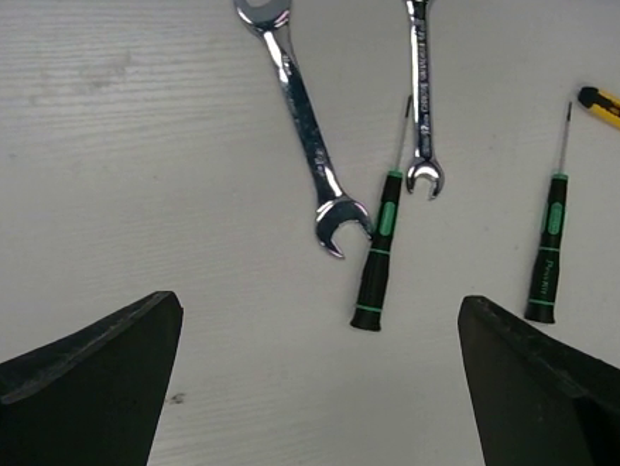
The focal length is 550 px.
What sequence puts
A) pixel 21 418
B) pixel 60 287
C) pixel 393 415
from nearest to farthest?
pixel 21 418 → pixel 60 287 → pixel 393 415

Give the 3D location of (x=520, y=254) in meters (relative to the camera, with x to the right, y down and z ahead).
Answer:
(0.138, 0.014, 0.354)

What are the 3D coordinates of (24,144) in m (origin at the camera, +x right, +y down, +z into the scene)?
(-0.155, -0.048, 0.309)

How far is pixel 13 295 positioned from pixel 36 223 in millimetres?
42

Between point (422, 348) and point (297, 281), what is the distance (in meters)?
0.091

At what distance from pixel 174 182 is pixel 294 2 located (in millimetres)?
127

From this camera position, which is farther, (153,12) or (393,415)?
(393,415)

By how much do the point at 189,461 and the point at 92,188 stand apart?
168 mm

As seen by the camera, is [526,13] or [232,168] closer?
[232,168]

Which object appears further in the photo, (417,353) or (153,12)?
(417,353)

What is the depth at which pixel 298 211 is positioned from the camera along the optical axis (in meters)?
0.331

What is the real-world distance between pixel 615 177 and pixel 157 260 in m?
0.302

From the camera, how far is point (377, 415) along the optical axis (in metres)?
0.342

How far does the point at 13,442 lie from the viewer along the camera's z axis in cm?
7.7

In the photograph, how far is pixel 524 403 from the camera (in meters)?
0.098

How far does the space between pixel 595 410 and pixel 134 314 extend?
0.096 meters

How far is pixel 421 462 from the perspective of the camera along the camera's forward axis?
1.141 feet

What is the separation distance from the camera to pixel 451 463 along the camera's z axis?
35.1cm

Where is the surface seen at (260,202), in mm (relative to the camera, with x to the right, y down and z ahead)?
(-29, -18, 328)

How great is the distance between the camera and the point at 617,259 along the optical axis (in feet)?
1.196

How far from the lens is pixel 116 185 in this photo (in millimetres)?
316

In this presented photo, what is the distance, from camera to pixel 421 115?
339mm

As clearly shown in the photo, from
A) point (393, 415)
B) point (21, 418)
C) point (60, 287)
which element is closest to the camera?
point (21, 418)
